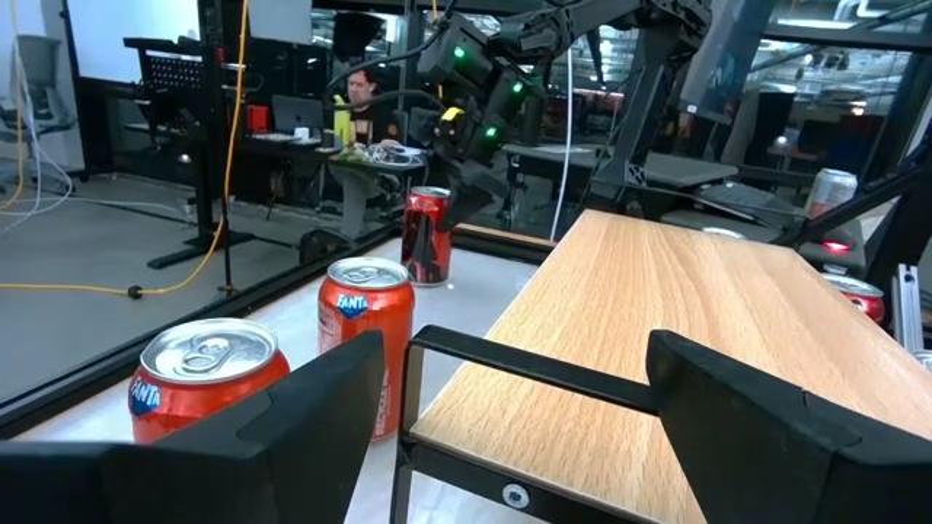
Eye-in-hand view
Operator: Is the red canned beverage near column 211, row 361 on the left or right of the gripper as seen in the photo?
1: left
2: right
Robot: 1
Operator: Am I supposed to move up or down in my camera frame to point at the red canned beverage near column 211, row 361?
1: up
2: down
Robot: 2
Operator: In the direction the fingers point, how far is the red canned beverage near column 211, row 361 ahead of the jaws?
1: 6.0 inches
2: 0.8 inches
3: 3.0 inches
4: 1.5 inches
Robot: 3
